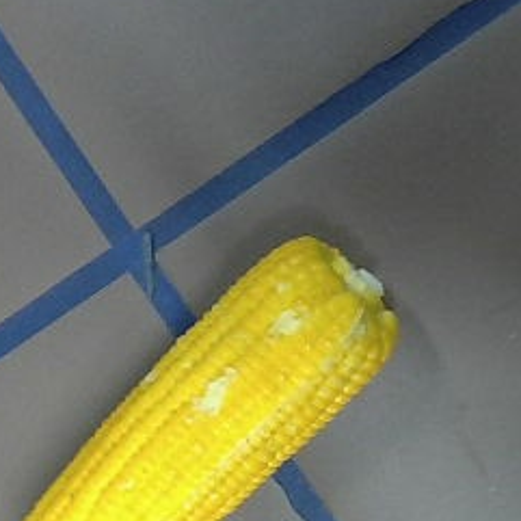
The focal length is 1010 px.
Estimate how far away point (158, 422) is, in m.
0.34
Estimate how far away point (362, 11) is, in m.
0.34
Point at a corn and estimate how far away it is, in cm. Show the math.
Location: (301, 331)
Opposite edges: (117, 407), (226, 515)
Span in pixels = √((226 - 117)² + (515 - 407)²) = 153 px
True span ≈ 5.3 cm
Depth = focal length · true span / span in pixels = 1010 · 5.3 / 153 = 35.0 cm
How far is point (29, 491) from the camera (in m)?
0.38
